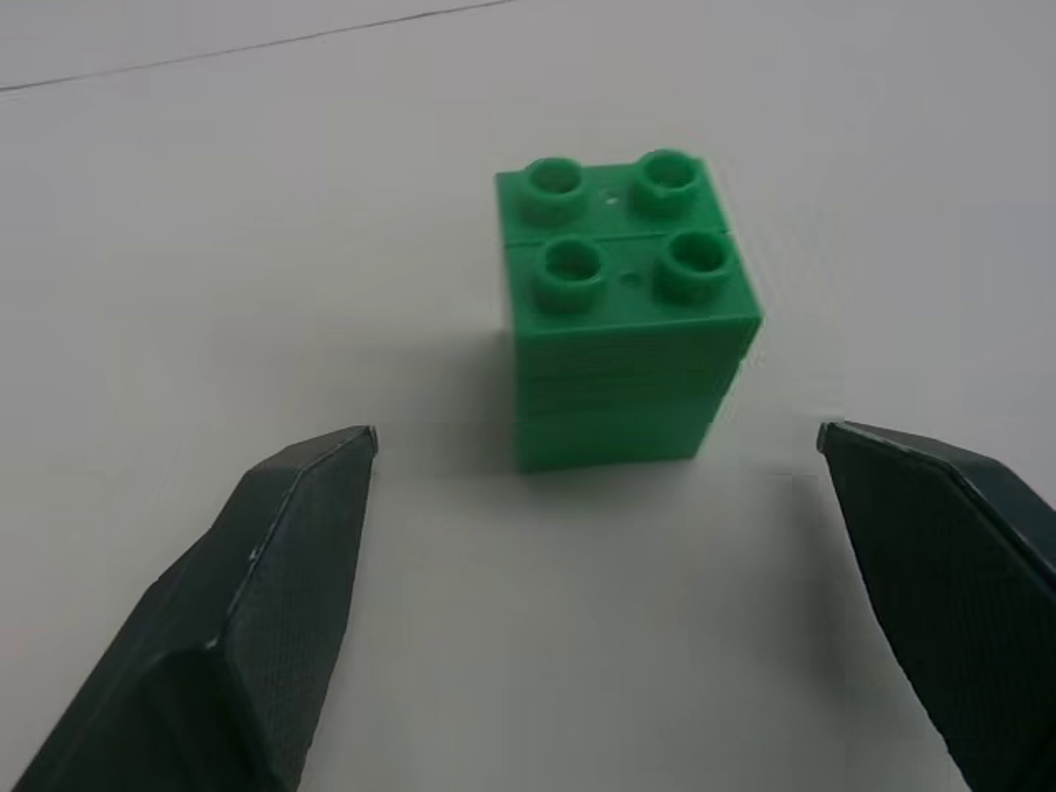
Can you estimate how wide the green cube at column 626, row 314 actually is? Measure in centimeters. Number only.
3.2

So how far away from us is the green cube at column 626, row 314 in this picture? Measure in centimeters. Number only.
8.5

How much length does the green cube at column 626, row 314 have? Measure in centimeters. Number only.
4.8

